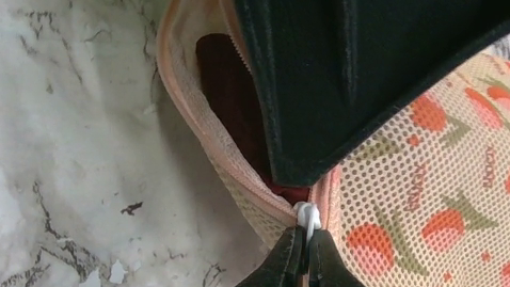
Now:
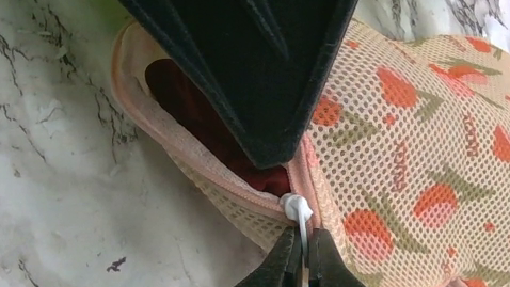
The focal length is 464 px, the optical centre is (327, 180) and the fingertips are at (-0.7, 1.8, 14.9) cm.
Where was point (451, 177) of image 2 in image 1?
[463, 205]
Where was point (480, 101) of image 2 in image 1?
[505, 135]
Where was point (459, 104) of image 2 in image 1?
[485, 134]
